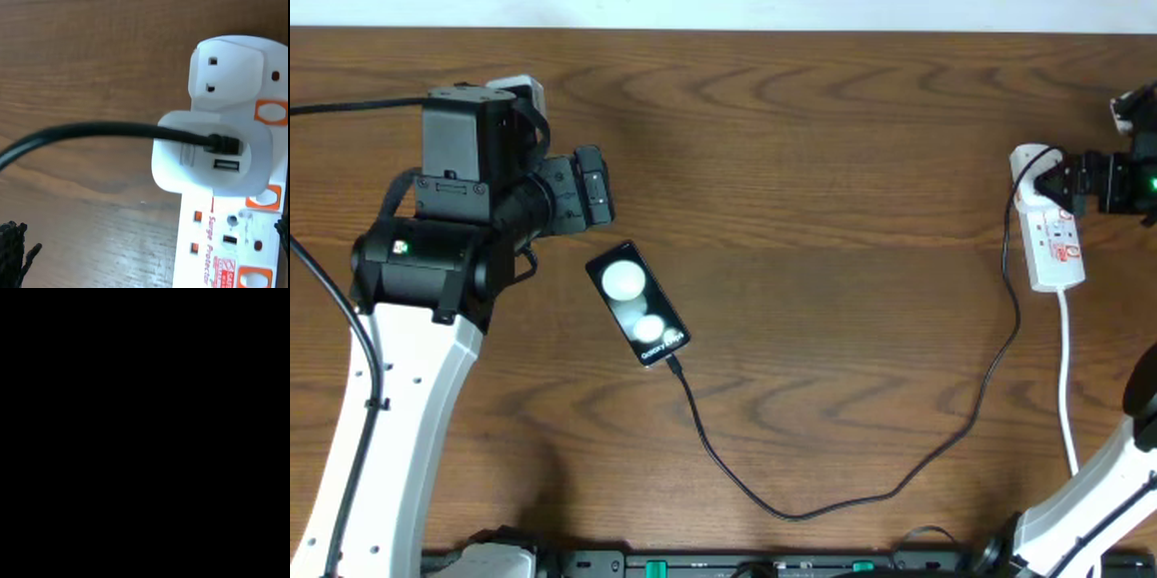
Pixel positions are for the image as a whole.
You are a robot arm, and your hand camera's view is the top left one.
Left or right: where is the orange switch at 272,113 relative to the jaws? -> right
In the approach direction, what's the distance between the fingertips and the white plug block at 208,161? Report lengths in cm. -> 5.7
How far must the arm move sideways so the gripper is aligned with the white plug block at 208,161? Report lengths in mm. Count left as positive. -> -37
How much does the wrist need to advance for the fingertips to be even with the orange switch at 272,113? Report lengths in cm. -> 8.8
